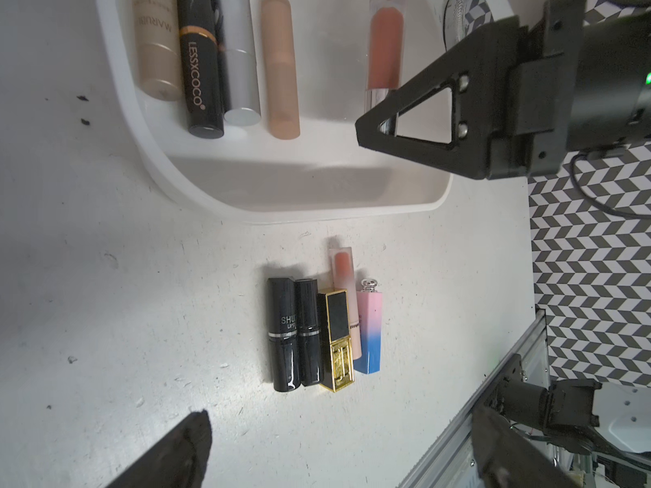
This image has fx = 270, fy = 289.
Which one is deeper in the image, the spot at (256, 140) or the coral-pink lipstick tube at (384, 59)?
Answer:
the spot at (256, 140)
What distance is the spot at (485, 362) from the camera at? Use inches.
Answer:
Depth: 17.6 inches.
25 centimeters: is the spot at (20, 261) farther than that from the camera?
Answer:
No
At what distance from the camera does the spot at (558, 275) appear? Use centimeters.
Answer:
That's 64.6 centimeters.
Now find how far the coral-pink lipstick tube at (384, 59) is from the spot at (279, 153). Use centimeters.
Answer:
It comes to 9.4 centimeters.
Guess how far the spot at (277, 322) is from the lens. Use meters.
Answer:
0.195 meters or so.
